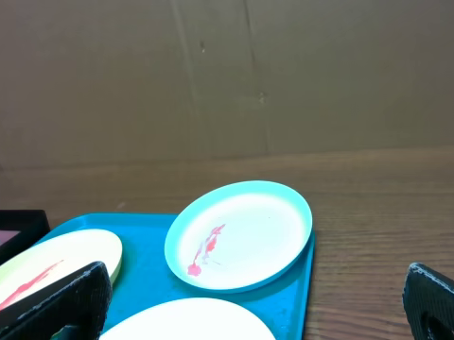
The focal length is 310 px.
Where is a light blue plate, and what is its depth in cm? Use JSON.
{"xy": [250, 231], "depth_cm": 40.1}
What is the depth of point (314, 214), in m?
0.43
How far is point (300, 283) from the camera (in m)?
0.32
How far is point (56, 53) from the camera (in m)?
0.68
